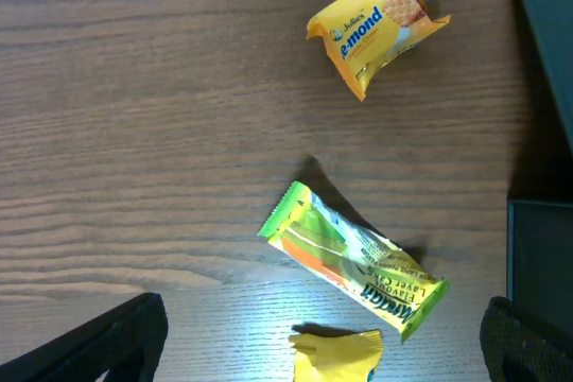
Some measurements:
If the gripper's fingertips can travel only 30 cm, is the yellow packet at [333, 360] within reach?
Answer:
Yes.
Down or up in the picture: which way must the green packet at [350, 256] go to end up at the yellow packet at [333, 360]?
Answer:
Down.
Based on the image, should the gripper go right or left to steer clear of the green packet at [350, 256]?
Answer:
Left.
